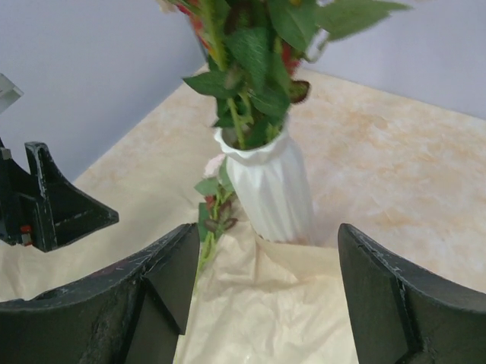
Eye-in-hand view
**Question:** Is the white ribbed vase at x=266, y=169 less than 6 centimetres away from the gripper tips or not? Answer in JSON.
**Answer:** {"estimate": false}

